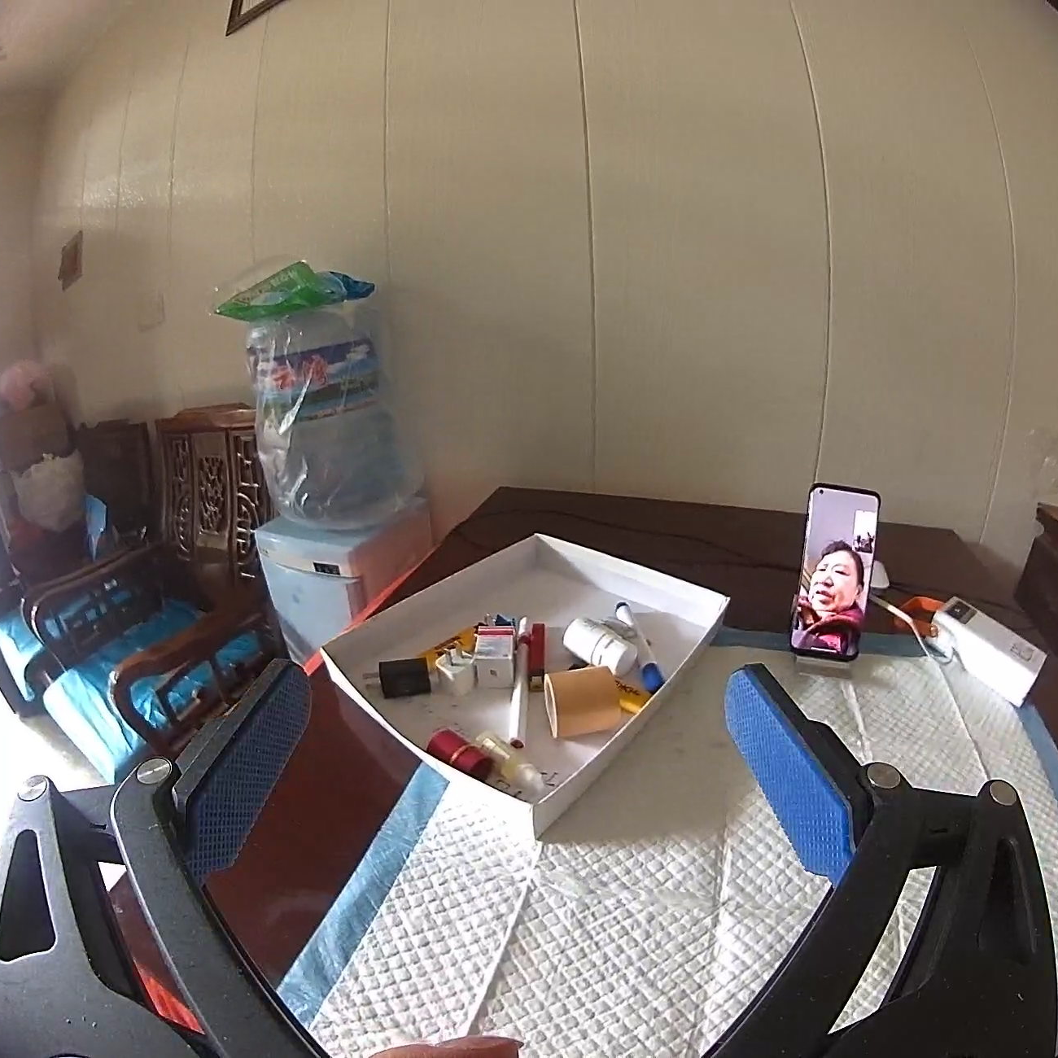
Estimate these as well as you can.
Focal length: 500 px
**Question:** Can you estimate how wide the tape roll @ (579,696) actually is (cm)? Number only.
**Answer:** 5.3

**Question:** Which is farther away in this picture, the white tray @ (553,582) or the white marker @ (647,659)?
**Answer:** white tray

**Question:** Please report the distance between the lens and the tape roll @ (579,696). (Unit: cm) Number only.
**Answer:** 34.2

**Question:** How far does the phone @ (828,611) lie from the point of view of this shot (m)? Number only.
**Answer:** 0.395

